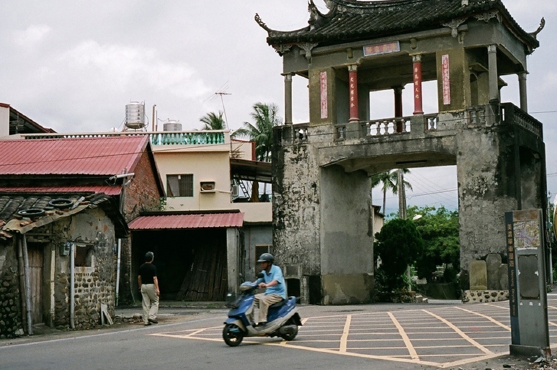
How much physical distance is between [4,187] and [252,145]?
1523 cm

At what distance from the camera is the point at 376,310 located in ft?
60.5

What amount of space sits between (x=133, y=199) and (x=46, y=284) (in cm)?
1201

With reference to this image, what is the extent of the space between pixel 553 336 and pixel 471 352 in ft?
6.94

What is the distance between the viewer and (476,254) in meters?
21.4

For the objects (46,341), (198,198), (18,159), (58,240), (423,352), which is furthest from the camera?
(198,198)

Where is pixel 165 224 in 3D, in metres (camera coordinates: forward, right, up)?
(26.24, -4.42, -1.55)

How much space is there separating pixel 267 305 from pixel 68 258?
674 centimetres

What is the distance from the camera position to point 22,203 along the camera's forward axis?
50.6 ft

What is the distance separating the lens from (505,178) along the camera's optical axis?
830 inches

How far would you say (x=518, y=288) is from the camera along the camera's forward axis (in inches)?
334

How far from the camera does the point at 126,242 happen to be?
88.3ft

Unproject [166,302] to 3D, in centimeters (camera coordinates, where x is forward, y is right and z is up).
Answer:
(2632, -440, -464)

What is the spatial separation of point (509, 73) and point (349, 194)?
796 cm

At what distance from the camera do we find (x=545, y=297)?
8180 mm

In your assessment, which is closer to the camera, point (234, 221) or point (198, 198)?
point (234, 221)

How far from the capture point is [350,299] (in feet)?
82.4

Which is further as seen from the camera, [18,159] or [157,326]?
[18,159]

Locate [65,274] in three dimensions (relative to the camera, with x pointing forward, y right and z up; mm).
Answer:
(15521, -4885, -2051)

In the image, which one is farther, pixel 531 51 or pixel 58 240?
pixel 531 51

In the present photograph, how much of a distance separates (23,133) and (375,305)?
873 inches

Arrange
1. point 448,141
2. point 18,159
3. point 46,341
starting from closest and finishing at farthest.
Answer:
1. point 46,341
2. point 448,141
3. point 18,159

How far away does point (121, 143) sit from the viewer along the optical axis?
92.0ft
